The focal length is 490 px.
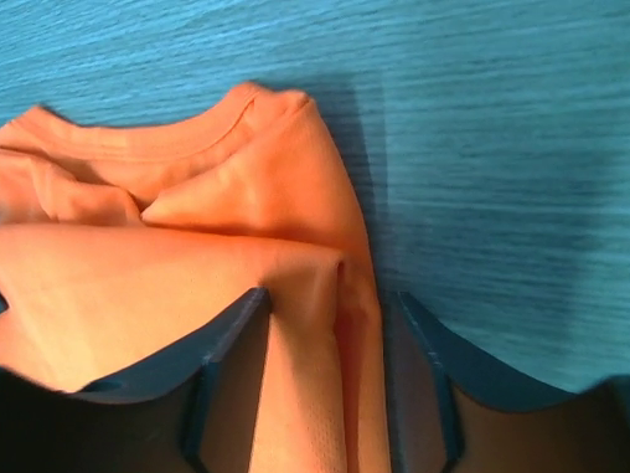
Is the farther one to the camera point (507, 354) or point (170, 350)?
point (507, 354)

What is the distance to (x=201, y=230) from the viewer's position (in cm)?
16.9

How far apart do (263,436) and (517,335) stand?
85mm

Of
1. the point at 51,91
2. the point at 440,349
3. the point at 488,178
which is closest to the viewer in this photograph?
the point at 440,349

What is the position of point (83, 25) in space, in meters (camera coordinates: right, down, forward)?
(-0.097, -0.088, 0.207)

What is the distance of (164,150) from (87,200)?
0.148ft

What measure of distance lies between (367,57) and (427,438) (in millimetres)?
103

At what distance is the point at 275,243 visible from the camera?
0.145 meters

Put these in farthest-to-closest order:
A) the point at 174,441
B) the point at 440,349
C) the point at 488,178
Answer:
the point at 488,178, the point at 440,349, the point at 174,441

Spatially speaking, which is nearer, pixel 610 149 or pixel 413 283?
pixel 610 149

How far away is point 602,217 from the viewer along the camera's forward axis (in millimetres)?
114

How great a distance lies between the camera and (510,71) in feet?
0.389

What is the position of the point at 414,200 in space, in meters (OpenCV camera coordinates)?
(0.029, -0.010, 0.140)

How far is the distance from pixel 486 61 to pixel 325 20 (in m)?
0.050

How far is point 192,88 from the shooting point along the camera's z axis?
7.10 inches

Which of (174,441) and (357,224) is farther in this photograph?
(357,224)

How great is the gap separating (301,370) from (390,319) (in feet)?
0.103

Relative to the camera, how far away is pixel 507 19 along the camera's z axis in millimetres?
116

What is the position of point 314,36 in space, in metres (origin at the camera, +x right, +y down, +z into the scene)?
(0.000, -0.060, 0.147)

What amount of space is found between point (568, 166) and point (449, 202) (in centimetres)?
3.2

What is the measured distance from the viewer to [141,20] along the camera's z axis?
0.187 meters

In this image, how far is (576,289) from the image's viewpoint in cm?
12.1

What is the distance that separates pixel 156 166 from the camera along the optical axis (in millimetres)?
189
